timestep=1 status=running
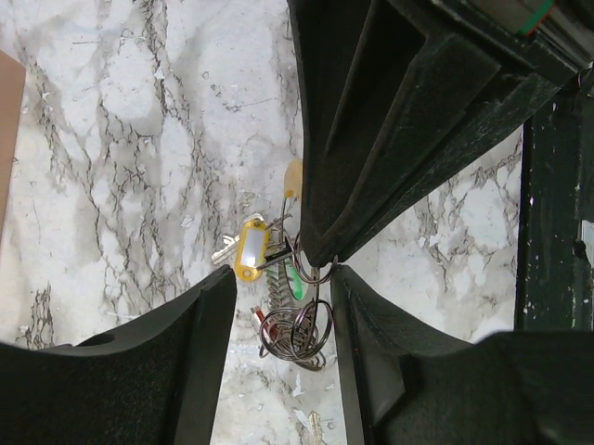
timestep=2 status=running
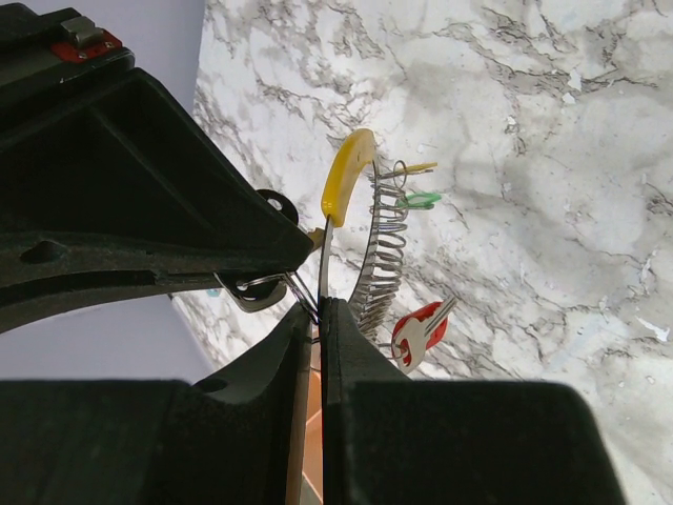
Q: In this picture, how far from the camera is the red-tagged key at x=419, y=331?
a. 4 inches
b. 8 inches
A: b
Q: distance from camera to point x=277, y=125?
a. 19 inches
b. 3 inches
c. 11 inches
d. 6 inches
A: a
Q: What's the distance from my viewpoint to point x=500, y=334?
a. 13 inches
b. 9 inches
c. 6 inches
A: a
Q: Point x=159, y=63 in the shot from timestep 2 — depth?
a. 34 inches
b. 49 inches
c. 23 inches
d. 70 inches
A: c
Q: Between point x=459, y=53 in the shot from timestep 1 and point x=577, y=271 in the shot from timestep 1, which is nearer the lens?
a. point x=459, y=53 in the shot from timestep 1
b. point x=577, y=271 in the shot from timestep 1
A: a
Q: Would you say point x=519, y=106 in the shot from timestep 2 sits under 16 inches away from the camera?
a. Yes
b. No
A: a
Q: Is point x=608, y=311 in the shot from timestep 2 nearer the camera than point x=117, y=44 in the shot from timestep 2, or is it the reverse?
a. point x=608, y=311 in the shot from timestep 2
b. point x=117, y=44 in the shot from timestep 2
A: b
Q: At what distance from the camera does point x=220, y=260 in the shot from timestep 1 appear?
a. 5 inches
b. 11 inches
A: b
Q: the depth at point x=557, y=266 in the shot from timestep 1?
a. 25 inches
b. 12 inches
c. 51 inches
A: b
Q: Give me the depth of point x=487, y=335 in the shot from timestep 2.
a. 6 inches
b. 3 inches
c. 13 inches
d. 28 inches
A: c
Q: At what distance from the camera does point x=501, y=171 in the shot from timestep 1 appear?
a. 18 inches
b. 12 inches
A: b
